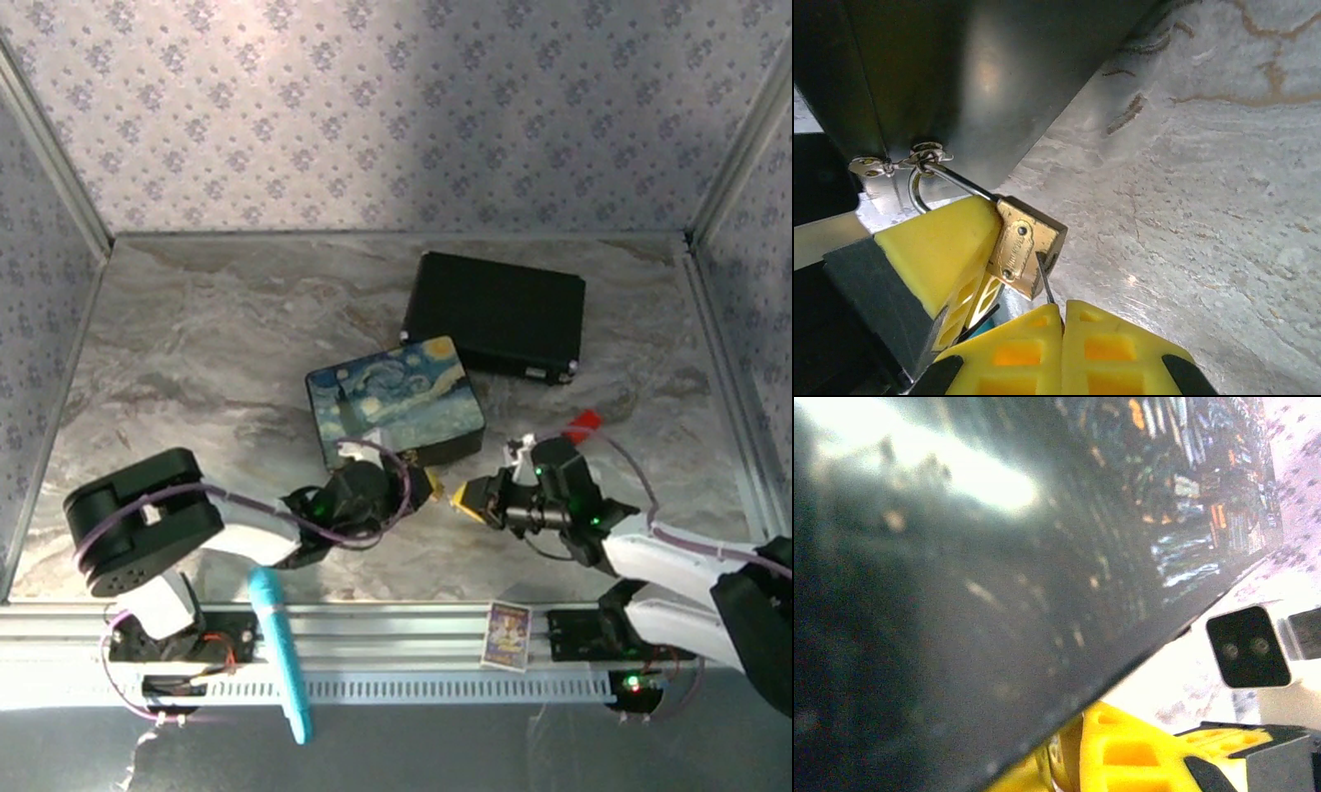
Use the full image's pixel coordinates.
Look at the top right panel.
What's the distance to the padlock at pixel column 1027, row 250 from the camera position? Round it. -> 11 cm from the camera.
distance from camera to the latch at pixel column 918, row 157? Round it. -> 12 cm, roughly.
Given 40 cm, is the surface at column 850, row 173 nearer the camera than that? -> Yes.
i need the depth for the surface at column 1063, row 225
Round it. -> 11 cm.
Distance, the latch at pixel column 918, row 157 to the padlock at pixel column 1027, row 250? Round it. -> Roughly 6 cm in a straight line.
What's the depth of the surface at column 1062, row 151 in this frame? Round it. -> The depth is 16 cm.
